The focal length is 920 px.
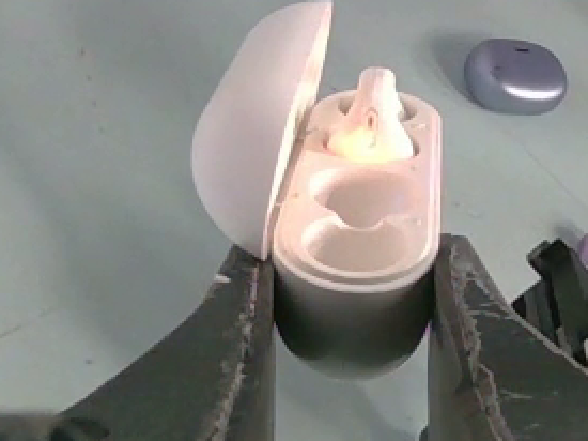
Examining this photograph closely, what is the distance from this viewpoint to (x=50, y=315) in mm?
380

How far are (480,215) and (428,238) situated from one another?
1.190 ft

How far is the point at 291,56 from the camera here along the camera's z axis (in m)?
0.145

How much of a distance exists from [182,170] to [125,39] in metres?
0.081

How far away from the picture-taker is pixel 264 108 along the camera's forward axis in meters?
0.136

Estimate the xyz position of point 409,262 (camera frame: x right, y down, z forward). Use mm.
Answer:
(16, 6, 127)

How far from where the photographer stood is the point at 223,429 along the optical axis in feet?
0.261

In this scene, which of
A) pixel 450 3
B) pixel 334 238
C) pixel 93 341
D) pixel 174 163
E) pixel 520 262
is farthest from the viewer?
pixel 450 3

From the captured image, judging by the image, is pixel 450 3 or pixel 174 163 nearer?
pixel 174 163

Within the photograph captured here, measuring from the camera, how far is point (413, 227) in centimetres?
13.0

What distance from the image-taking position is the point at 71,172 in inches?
16.45

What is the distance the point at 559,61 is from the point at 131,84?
0.281 meters

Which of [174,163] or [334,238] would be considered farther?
[174,163]

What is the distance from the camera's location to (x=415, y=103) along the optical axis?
151mm

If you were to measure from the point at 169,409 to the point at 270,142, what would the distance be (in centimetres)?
5.8

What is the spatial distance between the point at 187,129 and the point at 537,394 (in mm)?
378

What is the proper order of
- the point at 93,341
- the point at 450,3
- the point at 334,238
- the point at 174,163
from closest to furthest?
the point at 334,238, the point at 93,341, the point at 174,163, the point at 450,3

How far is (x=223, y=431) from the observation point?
0.079 meters

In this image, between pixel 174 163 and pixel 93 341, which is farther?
pixel 174 163

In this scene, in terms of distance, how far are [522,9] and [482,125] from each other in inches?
4.68

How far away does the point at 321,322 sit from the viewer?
129mm

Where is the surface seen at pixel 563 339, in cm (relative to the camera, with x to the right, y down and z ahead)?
(9.1, 4.0, 30.6)

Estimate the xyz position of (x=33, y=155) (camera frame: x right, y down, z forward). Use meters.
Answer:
(-0.114, -0.029, 0.416)
